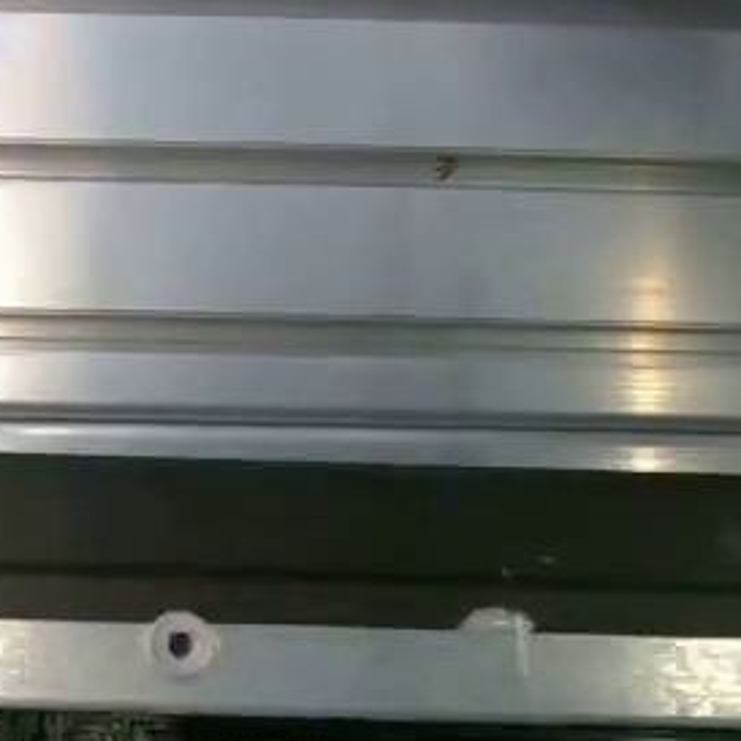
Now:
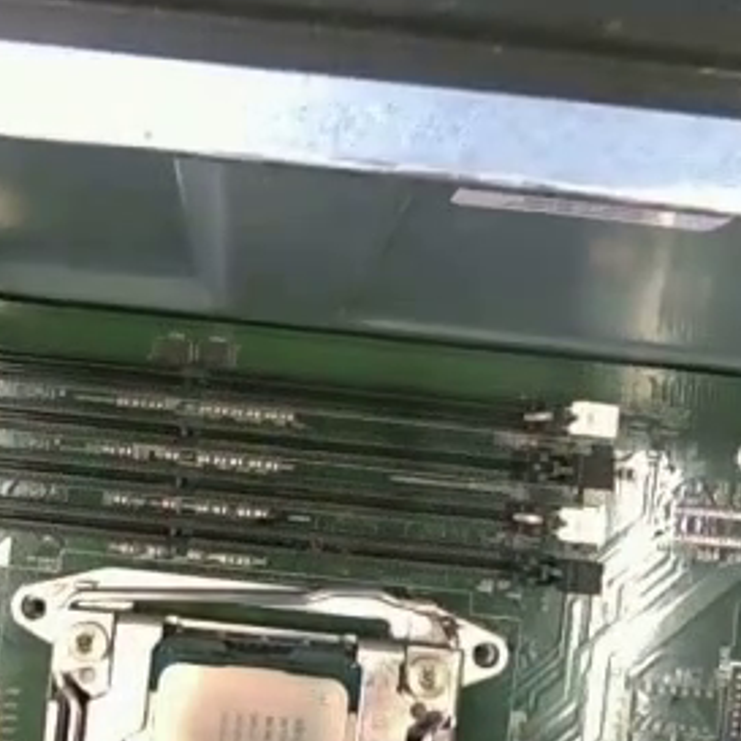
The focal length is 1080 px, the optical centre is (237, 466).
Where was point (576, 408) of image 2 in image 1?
out of view
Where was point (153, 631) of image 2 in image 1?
out of view
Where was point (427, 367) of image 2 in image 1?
hidden
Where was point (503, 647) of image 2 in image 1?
out of view
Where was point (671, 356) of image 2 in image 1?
out of view
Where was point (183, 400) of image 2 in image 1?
hidden
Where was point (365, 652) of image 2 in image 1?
out of view
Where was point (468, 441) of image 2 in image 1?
out of view
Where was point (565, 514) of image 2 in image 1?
out of view
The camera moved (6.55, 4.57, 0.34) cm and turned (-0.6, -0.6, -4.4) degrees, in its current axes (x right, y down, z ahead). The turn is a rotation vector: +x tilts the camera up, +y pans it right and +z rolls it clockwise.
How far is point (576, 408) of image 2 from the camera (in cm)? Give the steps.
In image 1: out of view, so can't triangulate
Depth ≈ 20.9 cm
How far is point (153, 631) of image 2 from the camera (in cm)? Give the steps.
In image 1: out of view, so can't triangulate
Depth ≈ 21.9 cm
